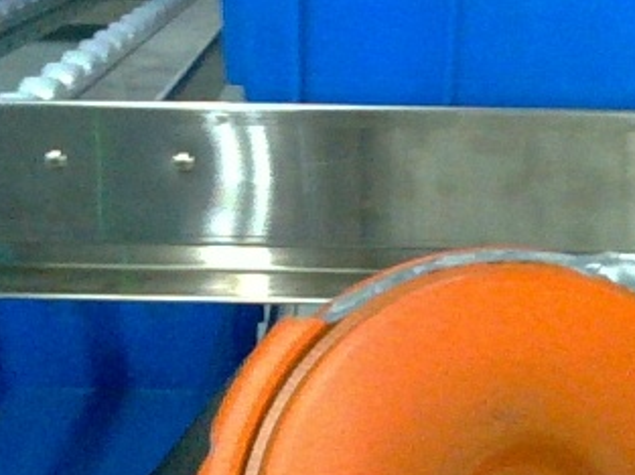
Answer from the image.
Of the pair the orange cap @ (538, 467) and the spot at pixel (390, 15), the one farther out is the spot at pixel (390, 15).
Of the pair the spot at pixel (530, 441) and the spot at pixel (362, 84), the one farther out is the spot at pixel (362, 84).
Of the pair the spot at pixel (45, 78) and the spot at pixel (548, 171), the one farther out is the spot at pixel (45, 78).
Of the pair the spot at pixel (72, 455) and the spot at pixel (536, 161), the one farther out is the spot at pixel (72, 455).
